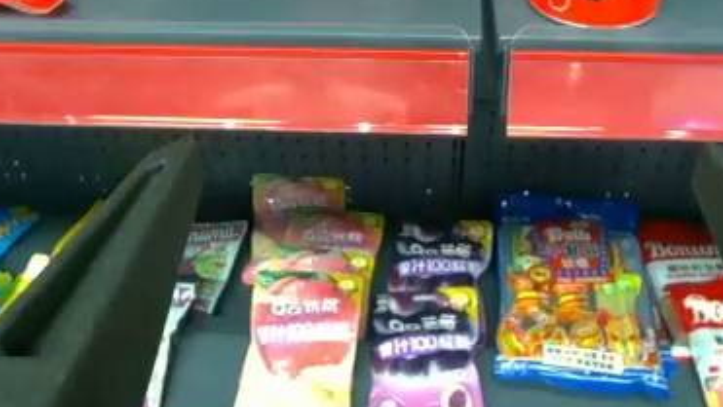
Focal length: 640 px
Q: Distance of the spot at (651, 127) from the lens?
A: The camera is 28.8 centimetres from the spot at (651, 127).
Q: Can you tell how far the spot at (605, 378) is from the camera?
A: Estimated at 57.9 centimetres.
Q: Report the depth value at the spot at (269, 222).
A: Looks like 77.3 centimetres.
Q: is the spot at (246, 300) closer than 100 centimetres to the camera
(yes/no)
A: yes
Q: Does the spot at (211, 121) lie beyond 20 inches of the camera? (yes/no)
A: no
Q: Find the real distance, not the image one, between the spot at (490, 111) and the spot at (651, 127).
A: Best guess: 7.6 centimetres.
